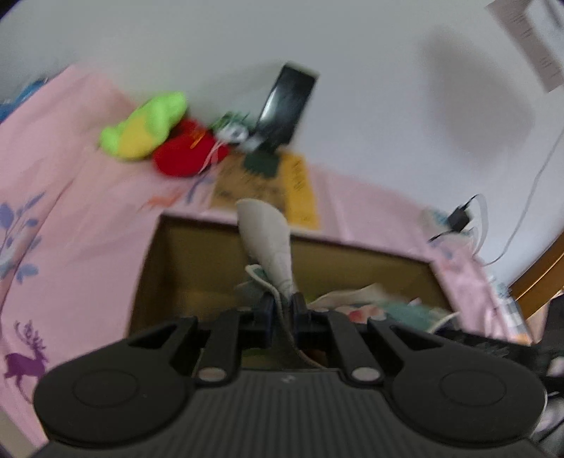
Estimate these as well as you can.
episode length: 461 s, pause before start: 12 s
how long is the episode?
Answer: the episode is 461 s long.
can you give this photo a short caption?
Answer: gripper at work over an open box
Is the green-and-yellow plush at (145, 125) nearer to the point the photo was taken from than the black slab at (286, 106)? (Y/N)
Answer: Y
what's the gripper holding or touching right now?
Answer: a thin greyish-white cloth-like item
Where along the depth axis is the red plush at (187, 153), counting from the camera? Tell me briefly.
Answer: 38.9 centimeters, roughly.
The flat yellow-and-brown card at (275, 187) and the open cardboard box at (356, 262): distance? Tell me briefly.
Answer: About 23.8 centimeters.
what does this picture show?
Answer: a black gripper is over an open brown box with crumpled cloth or plastic-looking stuff in it, on a pink patterned sheet with a few plush toys and other small items behind.
